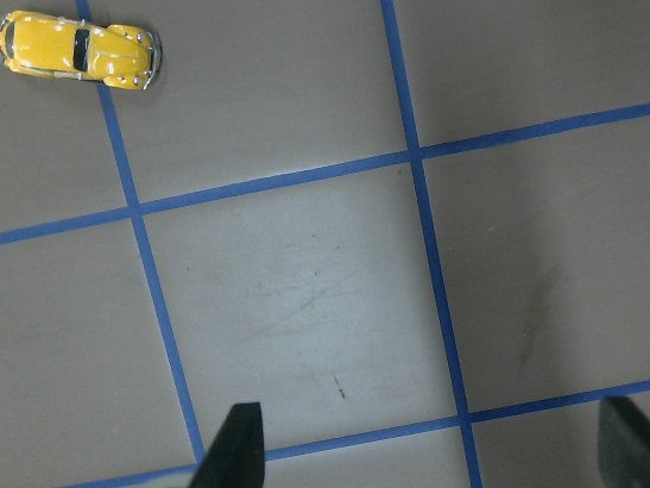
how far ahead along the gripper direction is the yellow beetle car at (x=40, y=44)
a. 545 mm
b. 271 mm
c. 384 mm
b.
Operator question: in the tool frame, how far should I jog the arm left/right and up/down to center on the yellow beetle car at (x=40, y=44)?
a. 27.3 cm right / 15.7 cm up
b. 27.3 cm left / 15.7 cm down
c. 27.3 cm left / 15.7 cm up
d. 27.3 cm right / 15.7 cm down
c.
